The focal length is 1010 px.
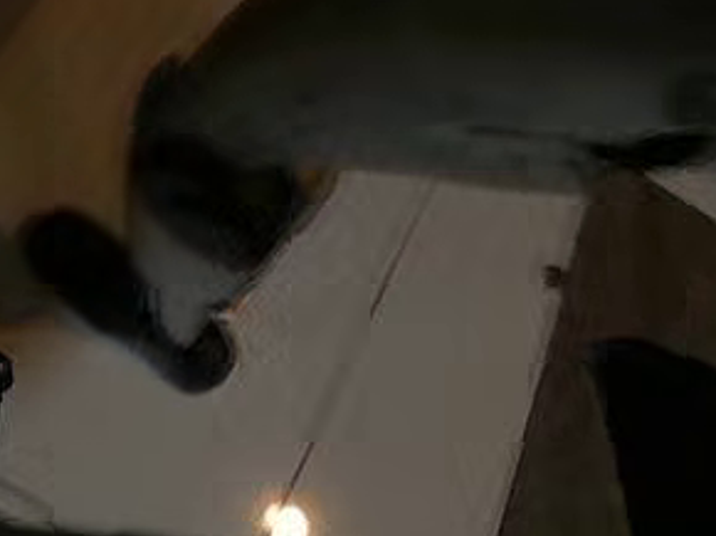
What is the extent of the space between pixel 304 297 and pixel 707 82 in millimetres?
588

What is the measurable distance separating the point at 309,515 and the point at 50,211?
309 millimetres

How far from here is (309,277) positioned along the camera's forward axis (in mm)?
835

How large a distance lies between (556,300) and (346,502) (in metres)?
0.30

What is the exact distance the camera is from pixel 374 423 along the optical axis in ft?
2.78

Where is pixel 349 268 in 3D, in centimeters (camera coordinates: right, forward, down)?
(-0.8, 85.9, 0.0)

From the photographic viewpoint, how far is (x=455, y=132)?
0.32 metres

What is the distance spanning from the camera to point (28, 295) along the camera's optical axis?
2.292 ft

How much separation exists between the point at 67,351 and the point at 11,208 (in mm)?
110

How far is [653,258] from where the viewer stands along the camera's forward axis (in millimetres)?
1089

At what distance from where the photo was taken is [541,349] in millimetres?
970

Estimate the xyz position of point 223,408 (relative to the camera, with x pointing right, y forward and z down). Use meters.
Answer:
(-0.103, 0.770, 0.108)

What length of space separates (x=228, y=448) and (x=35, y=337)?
17.1 centimetres

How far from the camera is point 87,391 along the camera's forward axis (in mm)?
713

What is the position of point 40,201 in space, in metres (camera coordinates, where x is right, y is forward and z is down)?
(-0.229, 0.713, -0.048)

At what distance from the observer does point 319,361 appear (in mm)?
826

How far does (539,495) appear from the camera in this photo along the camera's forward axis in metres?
0.94
